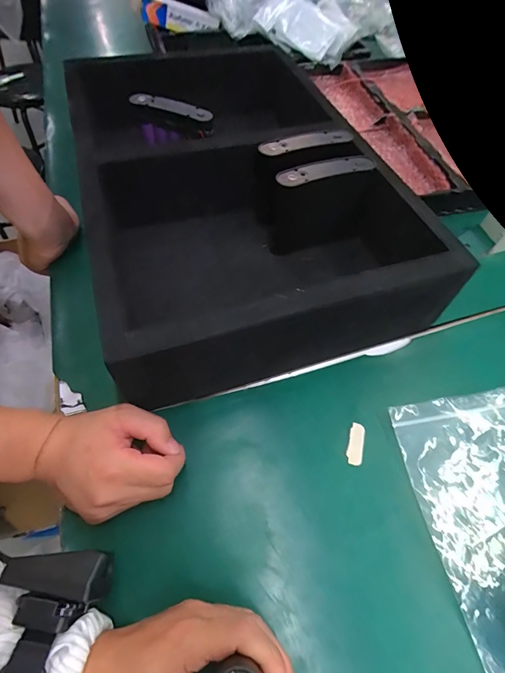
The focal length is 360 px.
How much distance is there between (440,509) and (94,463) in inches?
12.23

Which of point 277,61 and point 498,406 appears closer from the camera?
point 498,406

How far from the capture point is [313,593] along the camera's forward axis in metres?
0.299

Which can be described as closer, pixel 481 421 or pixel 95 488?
pixel 95 488

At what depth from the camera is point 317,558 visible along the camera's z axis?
0.314m

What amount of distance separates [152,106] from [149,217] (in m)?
0.144

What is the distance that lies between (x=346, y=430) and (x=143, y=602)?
0.234 metres

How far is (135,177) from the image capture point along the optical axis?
17.12 inches

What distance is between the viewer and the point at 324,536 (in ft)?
1.059

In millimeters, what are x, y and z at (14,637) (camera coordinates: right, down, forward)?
(-153, 193, 230)

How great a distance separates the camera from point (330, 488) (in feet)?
1.122

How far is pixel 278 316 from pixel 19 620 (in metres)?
0.277

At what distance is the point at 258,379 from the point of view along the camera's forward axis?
0.397m

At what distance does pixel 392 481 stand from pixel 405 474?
0.61 inches

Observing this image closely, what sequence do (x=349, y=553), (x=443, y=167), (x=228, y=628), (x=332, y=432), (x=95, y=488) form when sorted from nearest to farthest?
1. (x=228, y=628)
2. (x=95, y=488)
3. (x=349, y=553)
4. (x=332, y=432)
5. (x=443, y=167)

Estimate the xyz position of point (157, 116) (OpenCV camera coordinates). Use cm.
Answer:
(-12.7, -29.4, 47.7)

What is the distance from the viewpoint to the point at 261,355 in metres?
0.359

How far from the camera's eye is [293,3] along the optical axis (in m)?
0.710

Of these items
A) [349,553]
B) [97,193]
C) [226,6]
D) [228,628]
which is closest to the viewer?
[228,628]

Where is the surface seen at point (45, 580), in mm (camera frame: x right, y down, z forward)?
(-141, 166, 244)

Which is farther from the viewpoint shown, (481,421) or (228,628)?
(481,421)

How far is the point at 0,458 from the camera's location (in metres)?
0.281

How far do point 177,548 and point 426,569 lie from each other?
0.215 metres
